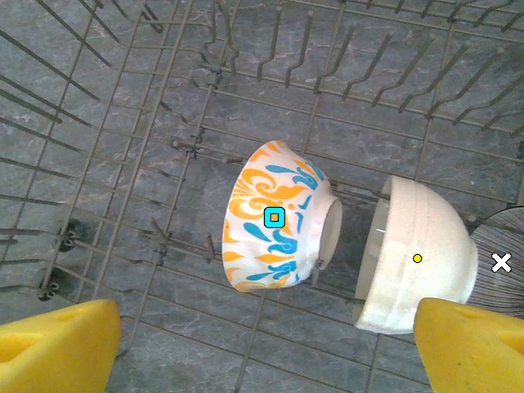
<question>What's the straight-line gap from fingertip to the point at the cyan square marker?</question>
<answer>11.3 centimeters</answer>
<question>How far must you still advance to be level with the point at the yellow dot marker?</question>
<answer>8.0 centimeters</answer>
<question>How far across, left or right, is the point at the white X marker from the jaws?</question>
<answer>Right by 19.5 centimeters</answer>
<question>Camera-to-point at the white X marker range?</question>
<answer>26.2 centimeters</answer>
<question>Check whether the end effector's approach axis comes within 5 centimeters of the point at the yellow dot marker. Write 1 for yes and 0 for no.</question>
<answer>0</answer>
